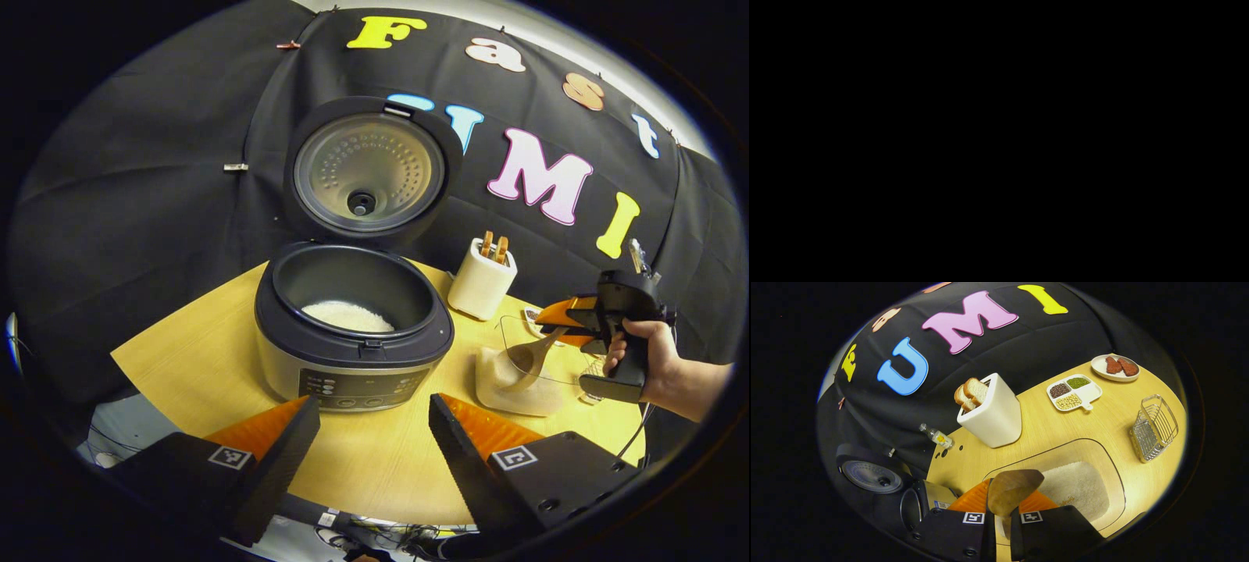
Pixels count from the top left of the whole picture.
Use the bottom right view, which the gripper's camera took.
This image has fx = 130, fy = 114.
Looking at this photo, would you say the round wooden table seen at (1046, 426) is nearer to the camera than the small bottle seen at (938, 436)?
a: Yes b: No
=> a
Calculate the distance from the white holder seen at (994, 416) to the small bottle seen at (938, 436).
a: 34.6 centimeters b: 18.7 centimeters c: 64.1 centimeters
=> a
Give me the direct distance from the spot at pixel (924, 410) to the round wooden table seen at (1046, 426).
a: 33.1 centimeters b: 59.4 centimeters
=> b
